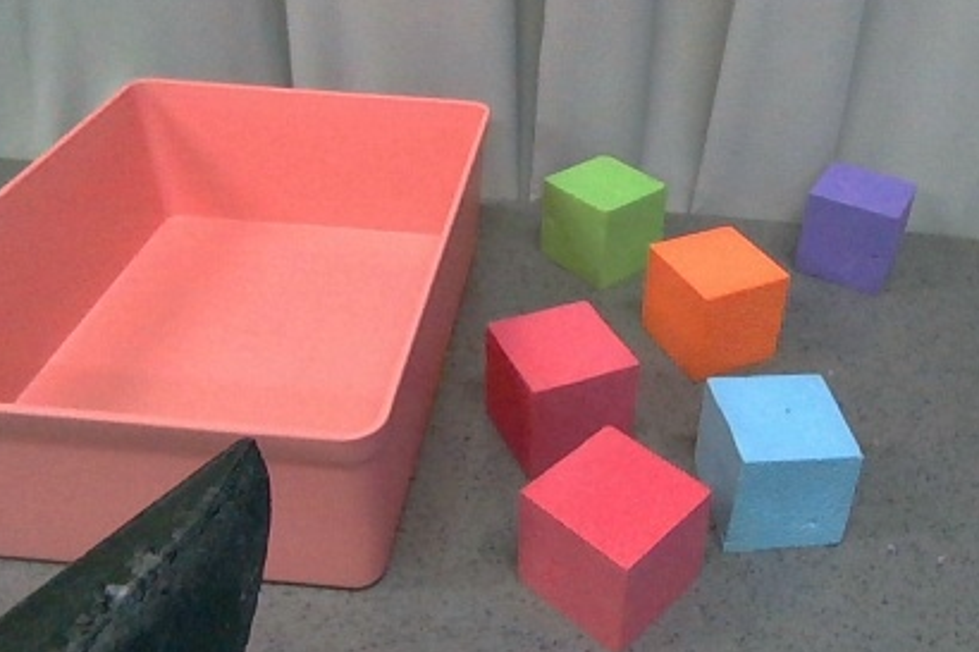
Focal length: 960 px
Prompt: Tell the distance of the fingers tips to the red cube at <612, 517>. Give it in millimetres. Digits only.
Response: 302

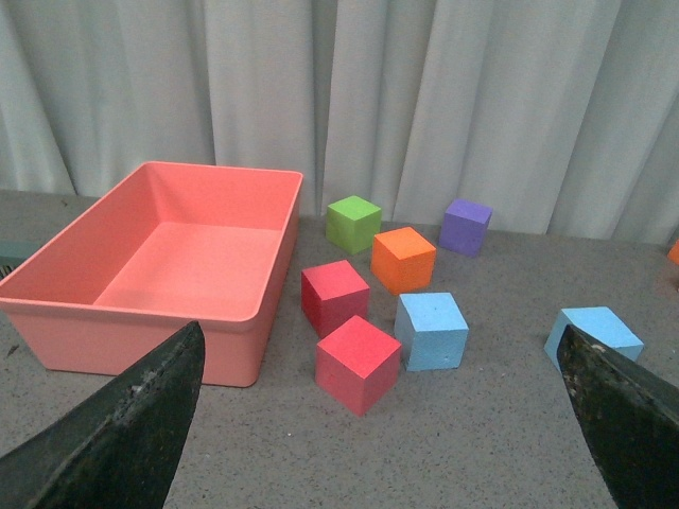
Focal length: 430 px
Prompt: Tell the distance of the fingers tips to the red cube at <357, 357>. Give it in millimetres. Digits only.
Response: 300

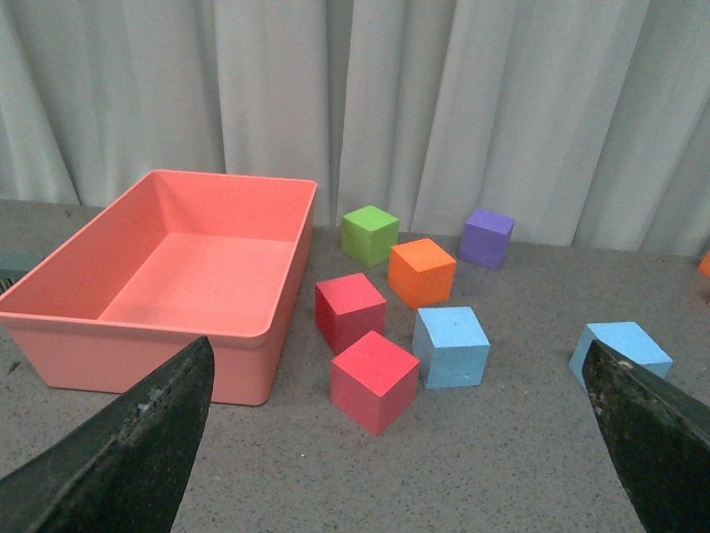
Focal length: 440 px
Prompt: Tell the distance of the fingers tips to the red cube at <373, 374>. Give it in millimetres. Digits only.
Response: 301

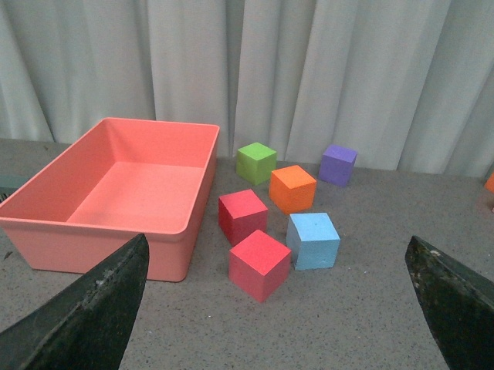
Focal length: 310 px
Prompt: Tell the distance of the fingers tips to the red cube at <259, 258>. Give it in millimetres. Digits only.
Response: 303

